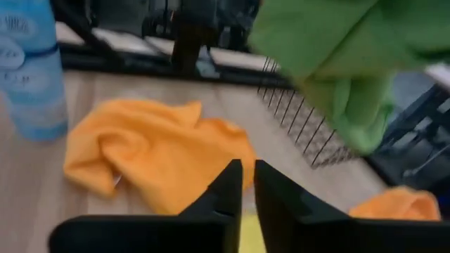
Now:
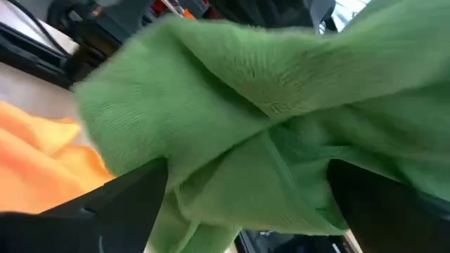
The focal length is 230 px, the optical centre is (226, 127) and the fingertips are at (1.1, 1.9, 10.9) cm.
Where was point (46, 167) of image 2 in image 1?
[193, 136]
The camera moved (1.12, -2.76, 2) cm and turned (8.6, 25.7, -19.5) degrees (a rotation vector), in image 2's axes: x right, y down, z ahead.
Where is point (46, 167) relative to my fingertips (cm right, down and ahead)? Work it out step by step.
Same point in image 1: (193, 136)
Lens distortion: small
Without the rotation = (193, 136) rotated by (-8.6, -25.7, 19.5) degrees = (64, 142)
Shift in y = 142 - 167 = -25 px
Pixels from centre = 142 - 127 = 15 px
Depth = (focal length * move down - pixels from centre * move ahead) / shift = (230 * (-2.76) - 15 * 2) / (-25) = (-634.8 - 30) / (-25) = -664.8 / (-25) = 26.6 cm
Right of the camera ~ -21.1 cm
Down from the camera ~ 4.7 cm
From the fingertips = (right, down, depth) - fingertips = (-21.1, 4.7, 26.6) - (1.1, 1.9, 10.9) = (-22.2, 2.8, 15.7) cm
Between the fingers? no
